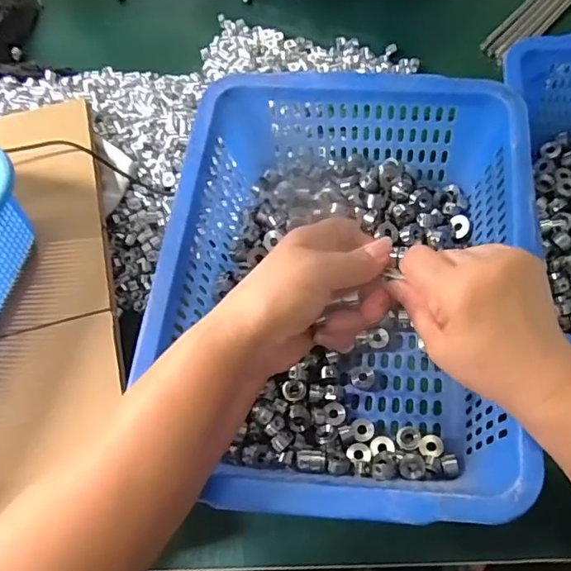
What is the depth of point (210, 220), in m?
0.370
